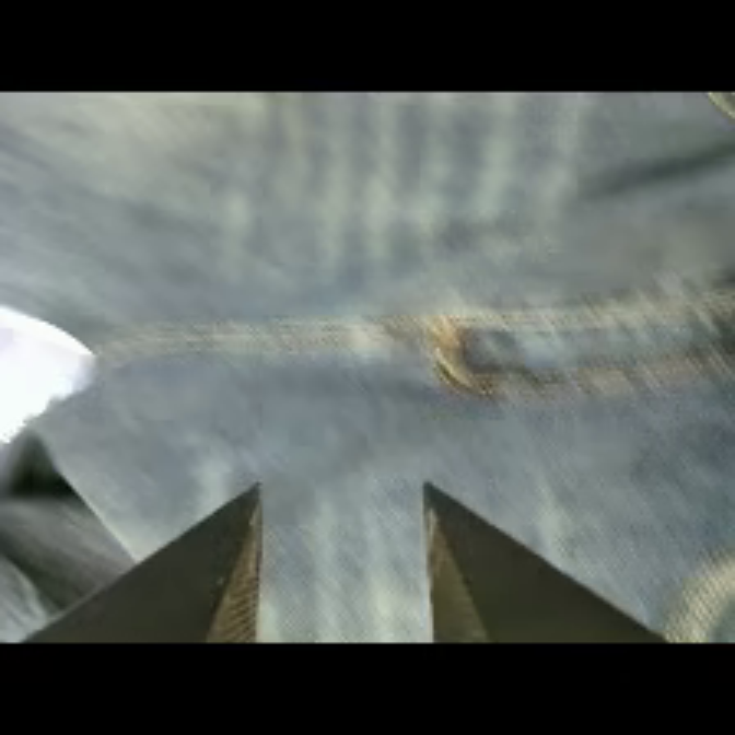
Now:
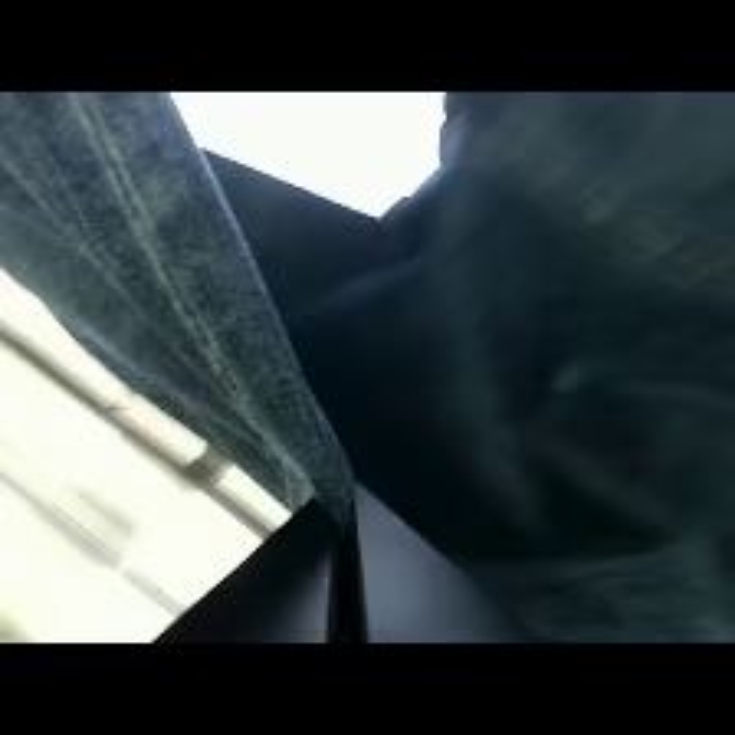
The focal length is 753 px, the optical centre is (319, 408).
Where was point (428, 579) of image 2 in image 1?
on the gripper
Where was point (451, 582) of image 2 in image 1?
on the gripper
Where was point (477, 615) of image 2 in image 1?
on the gripper
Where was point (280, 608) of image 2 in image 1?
on the gripper
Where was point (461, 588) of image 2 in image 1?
on the gripper
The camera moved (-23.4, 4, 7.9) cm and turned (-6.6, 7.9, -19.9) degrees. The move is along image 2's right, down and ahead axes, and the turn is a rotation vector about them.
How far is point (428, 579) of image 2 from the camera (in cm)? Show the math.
In image 1: it moves with the camera, so can't triangulate
Depth ≈ 11.8 cm
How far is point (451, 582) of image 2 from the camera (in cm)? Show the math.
In image 1: it moves with the camera, so can't triangulate
Depth ≈ 11.7 cm
